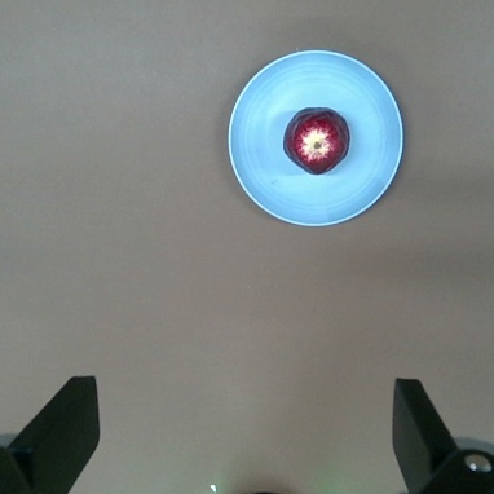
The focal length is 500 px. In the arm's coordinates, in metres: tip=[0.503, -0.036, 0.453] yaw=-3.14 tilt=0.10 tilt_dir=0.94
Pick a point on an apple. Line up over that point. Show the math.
Apple: at (317, 136)
Going straight down, the gripper lands at: (291, 207)
Offset right in the image ~ 0.030 m
Offset up in the image ~ 0.084 m
Image right, in the arm's axes = (cos(yaw), sin(yaw)) = (cos(-3.14), sin(-3.14)) = (-1.000, -0.002)
Image up, in the arm's axes = (-sin(yaw), cos(yaw)) = (0.002, -1.000)
Move = offset right * image right + offset up * image up = 0.030 * (-1.000, -0.002) + 0.084 * (0.002, -1.000) = (-0.030, -0.084) m
Goal = tip + move = (0.503, -0.036) + (-0.030, -0.084) = (0.473, -0.120) m
Distance to move = sqrt((-0.030)**2 + (-0.084)**2) = 0.089 m
Lined up to begin with (within 0.02 m)? 0.089 >= 0.02, so no
